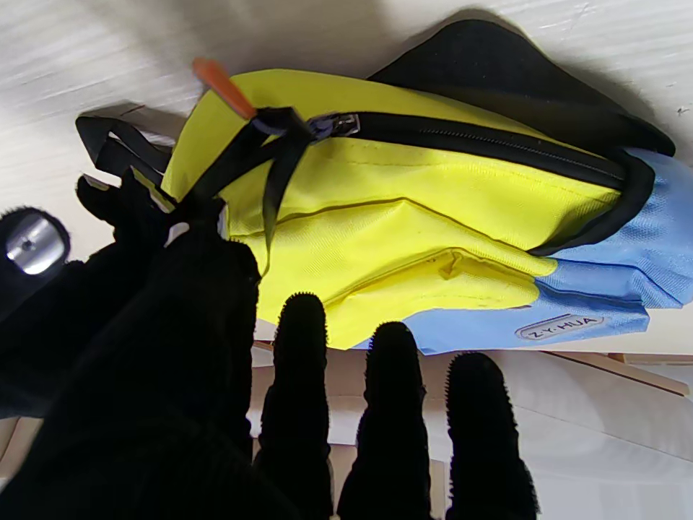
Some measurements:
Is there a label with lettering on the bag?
Yes, there is.
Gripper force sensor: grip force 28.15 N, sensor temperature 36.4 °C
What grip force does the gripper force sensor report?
28.15 N
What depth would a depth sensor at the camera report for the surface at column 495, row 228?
20.3 centimetres
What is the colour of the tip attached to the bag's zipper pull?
The tip of the zipper pull is orange.
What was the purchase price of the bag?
The photo cannot show its price.
